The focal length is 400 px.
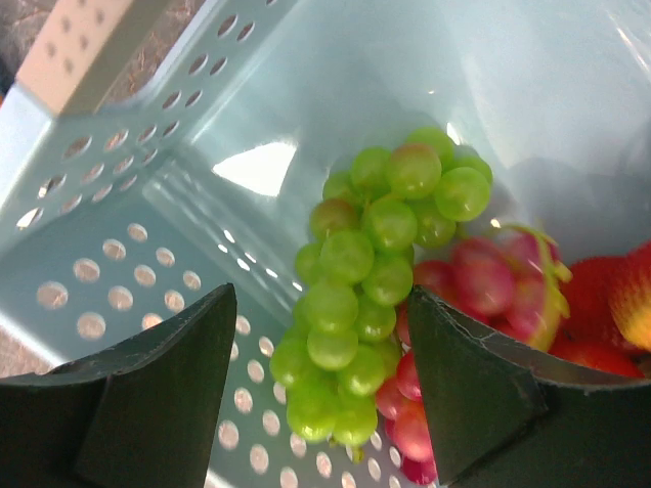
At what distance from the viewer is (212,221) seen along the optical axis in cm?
18.1

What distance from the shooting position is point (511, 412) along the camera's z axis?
2.66 inches

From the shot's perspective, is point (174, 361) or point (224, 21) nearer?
point (174, 361)

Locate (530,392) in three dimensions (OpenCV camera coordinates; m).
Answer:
(0.032, 0.023, 0.061)

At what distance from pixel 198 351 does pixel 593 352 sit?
0.123 metres

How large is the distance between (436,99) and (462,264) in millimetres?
63

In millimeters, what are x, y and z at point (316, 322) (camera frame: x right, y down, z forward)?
(-3, 28, 140)

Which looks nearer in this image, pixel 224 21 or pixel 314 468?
pixel 224 21

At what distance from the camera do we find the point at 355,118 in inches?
6.20

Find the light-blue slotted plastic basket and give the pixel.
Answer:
(131, 255)

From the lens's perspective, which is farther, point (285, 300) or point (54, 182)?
point (285, 300)

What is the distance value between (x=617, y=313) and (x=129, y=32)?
155 millimetres

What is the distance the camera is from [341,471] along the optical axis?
17.9 cm

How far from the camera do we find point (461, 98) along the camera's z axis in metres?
0.151

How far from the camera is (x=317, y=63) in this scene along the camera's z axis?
15.1 cm

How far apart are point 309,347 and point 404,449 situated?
0.059 meters

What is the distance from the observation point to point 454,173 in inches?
5.60

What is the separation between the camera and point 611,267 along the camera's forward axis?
138mm
